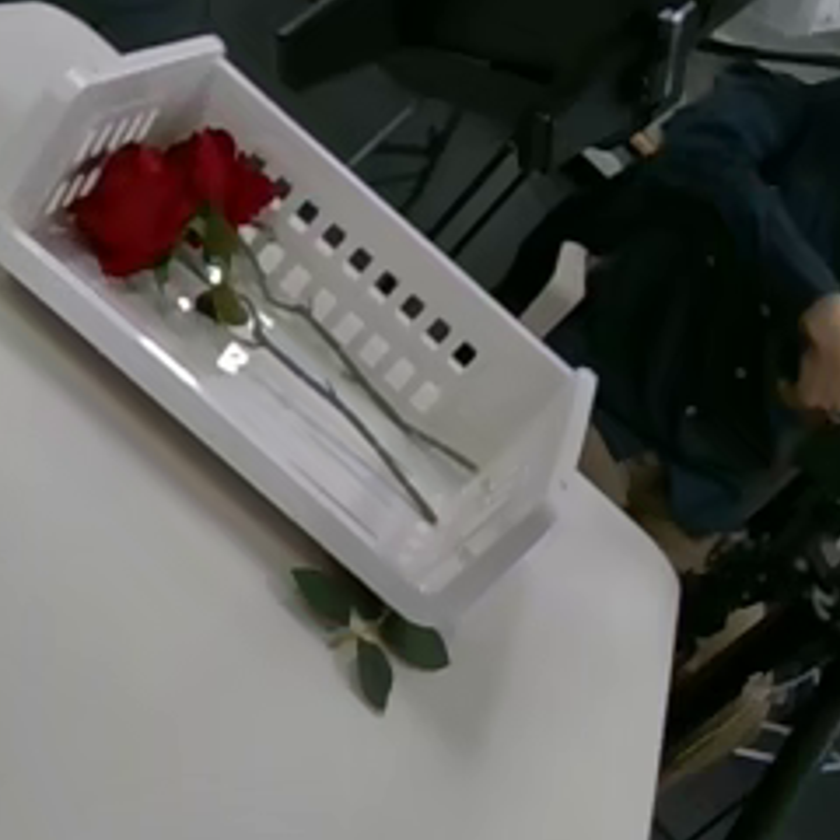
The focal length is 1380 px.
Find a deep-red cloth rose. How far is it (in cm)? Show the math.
Location: (127, 215)
Edge pixels: (100, 263), (170, 158)
Size in pixels = √((170 - 100)² + (263 - 158)²) = 126 px
Physical size ≈ 7.7 cm
Depth = focal length × physical size / size in pixels = 1380 × 7.7 / 126 = 84.3 cm
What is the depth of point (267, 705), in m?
0.683
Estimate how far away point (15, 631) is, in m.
0.605
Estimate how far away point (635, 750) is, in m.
0.900
